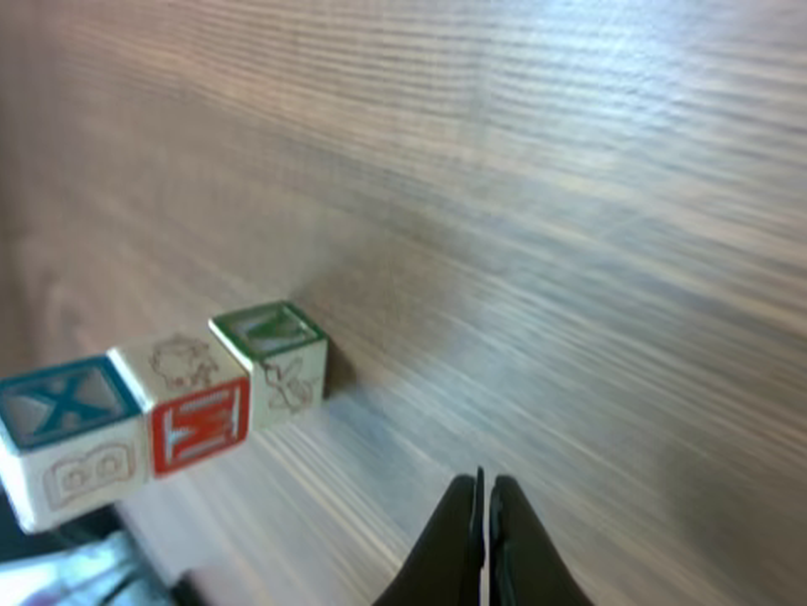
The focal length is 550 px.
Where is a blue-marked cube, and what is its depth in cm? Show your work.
Position in the image: (63, 414)
Edges: (41, 370), (97, 506)
Apparent span = sqrt((97 - 41)**2 + (506 - 370)**2) = 147 px
Physical span ~ 4.1 cm
Depth = focal length * physical span / apparent span = 550 * 4.1 / 147 = 15.3 cm
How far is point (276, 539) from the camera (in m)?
0.27
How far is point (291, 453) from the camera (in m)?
0.23
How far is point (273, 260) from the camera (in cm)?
20.5
